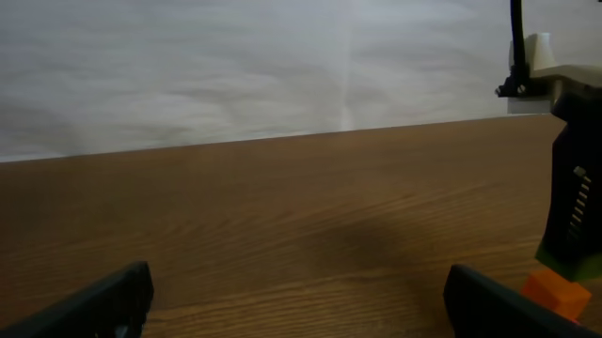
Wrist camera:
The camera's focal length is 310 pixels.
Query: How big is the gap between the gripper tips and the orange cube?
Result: 230 millimetres.
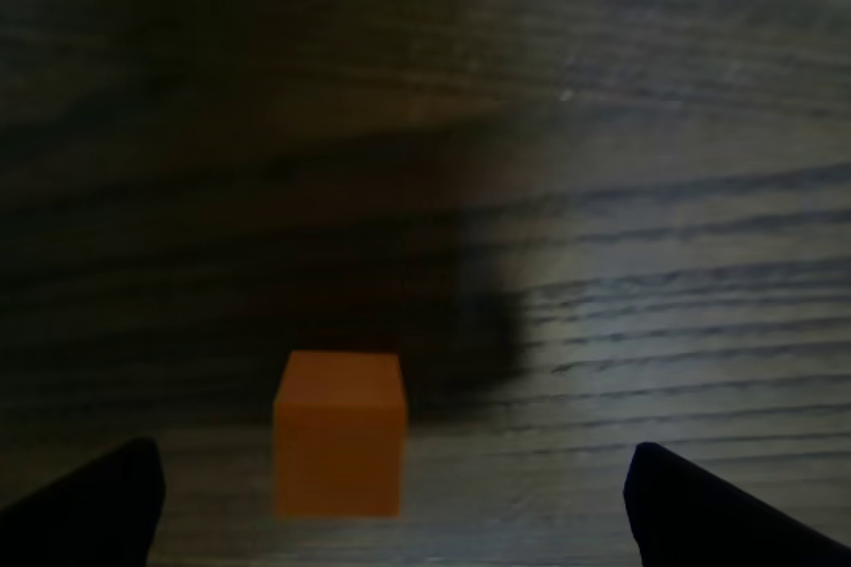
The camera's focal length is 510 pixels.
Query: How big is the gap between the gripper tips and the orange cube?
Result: 17 millimetres.
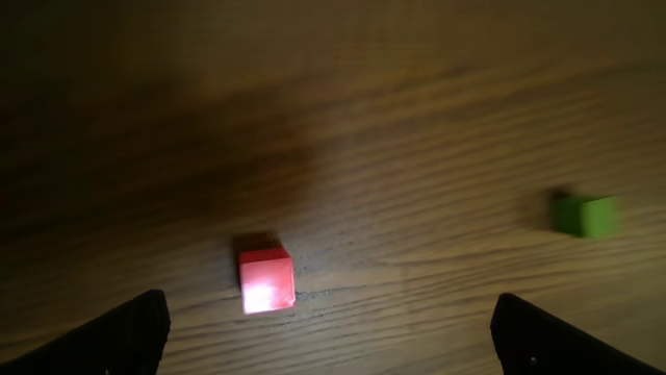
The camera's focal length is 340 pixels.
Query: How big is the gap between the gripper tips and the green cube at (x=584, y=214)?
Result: 221 millimetres.
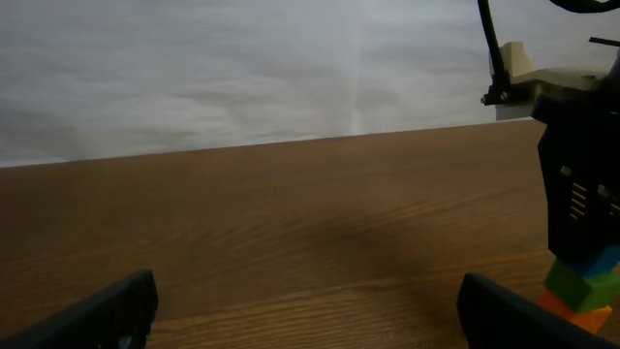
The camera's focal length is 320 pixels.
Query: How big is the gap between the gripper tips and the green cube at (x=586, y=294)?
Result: 221 millimetres.
